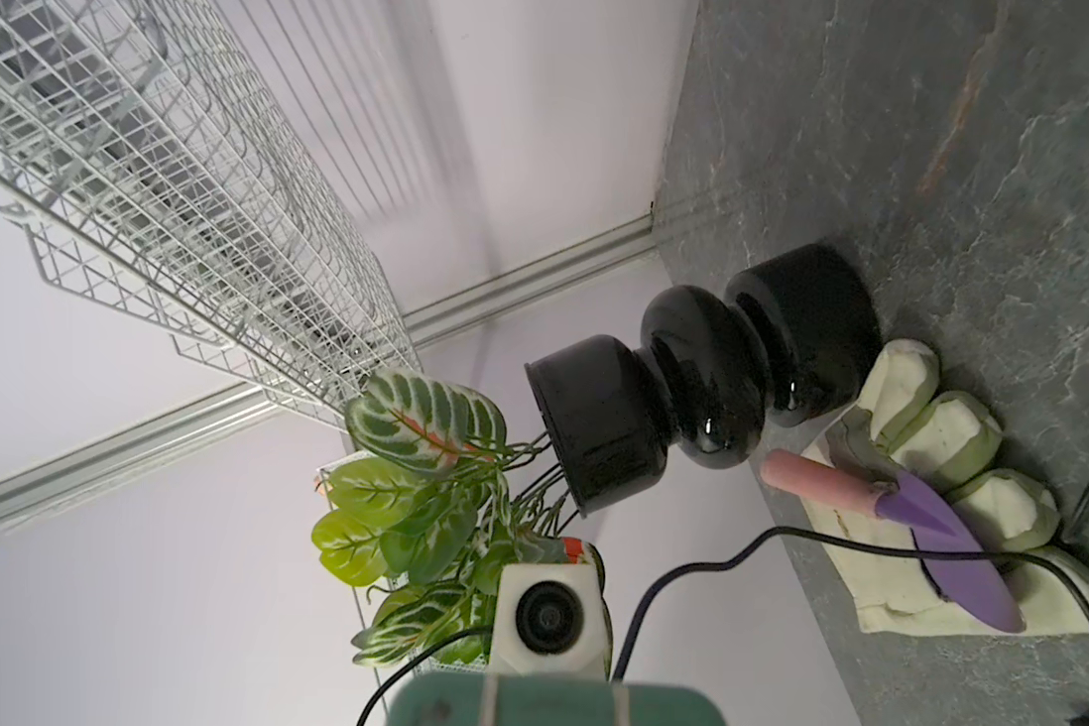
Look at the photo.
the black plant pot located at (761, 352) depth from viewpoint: 36.3 centimetres
